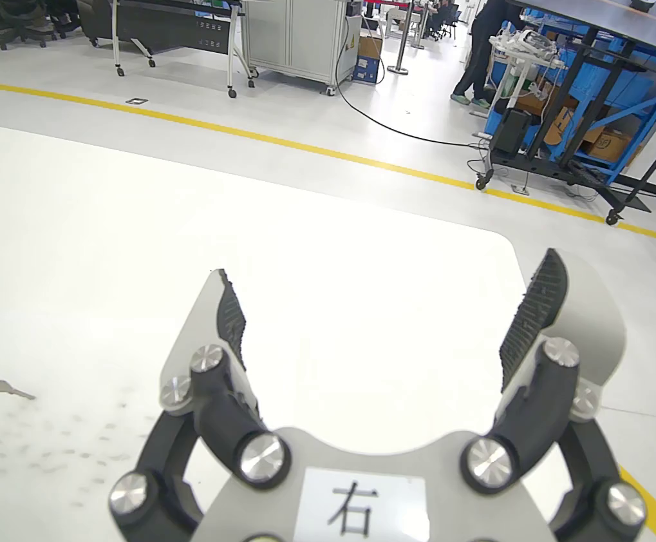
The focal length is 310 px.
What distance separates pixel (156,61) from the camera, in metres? 3.194
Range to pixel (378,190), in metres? 1.890
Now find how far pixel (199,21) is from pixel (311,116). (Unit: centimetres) 129.8
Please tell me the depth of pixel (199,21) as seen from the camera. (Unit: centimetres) 254.4
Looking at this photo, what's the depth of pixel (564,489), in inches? 9.8
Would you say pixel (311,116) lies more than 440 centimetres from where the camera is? No.
